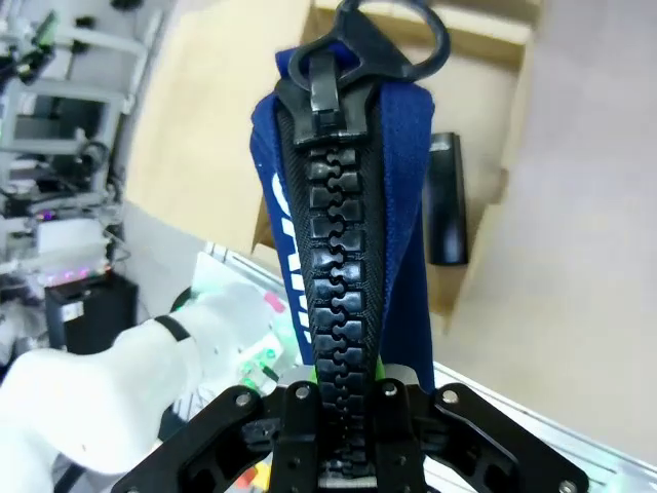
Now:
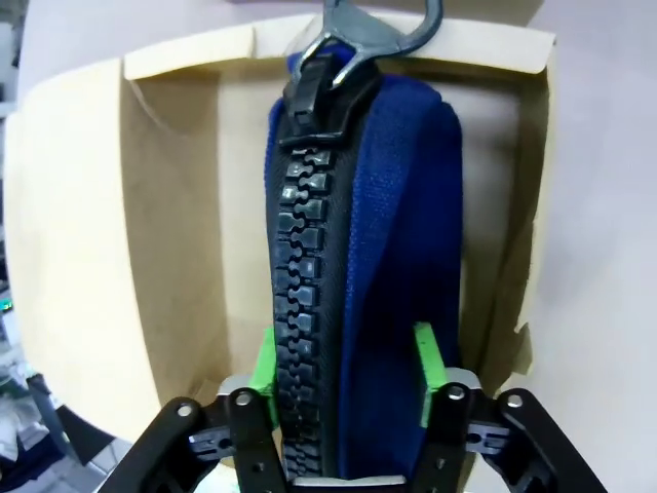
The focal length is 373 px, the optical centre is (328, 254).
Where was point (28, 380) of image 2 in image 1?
[46, 289]
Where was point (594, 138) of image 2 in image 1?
[572, 107]
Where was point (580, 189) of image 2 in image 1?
[559, 135]
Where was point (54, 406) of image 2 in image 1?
[65, 318]
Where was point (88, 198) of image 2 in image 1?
[265, 61]
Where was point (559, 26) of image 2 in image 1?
[560, 41]
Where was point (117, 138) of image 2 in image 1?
[301, 31]
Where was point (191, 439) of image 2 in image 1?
on the gripper
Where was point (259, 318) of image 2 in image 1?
hidden
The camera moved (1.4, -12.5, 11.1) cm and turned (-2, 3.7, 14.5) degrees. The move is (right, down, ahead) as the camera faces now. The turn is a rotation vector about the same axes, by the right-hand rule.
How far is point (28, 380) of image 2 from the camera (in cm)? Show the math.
Same point in image 1: (46, 289)
Lens distortion: too large to triangulate
Depth by eye ≈ 136.6 cm
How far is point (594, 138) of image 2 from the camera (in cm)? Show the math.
Same point in image 1: (572, 107)
Lens distortion: too large to triangulate
Depth by eye ≈ 16.2 cm
